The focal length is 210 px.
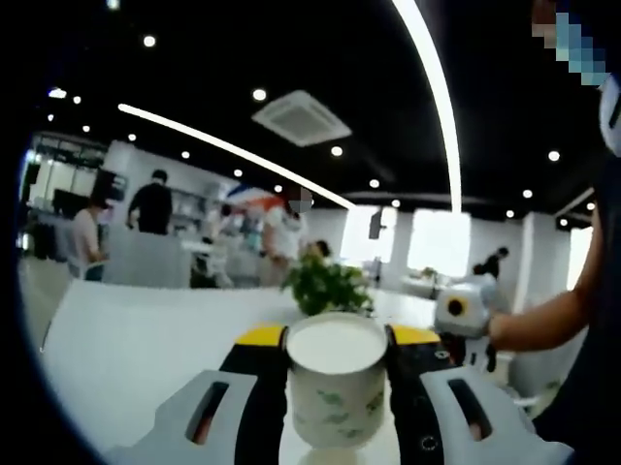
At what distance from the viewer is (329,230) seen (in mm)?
6849

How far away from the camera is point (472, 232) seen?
4.670m

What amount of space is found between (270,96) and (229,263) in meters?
2.271

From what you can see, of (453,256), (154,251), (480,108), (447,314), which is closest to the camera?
(447,314)

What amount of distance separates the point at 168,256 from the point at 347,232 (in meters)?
5.868

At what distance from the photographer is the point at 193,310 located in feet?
2.207

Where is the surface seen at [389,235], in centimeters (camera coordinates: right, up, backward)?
(166.9, 7.1, -587.0)

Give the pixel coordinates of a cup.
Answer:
(337, 387)

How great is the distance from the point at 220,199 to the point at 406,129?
4.578 meters

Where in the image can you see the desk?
[125,339]

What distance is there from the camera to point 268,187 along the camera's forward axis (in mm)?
5937

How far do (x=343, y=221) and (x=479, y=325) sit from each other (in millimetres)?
6519

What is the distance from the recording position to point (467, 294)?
20.7 cm

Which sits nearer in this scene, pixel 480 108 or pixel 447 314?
pixel 447 314

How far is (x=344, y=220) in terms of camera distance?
6642 millimetres

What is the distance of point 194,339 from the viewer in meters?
0.478

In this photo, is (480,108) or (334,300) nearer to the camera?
(334,300)

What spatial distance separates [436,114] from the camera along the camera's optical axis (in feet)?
6.560

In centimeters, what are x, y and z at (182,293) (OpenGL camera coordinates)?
(-74.1, -27.2, -80.6)
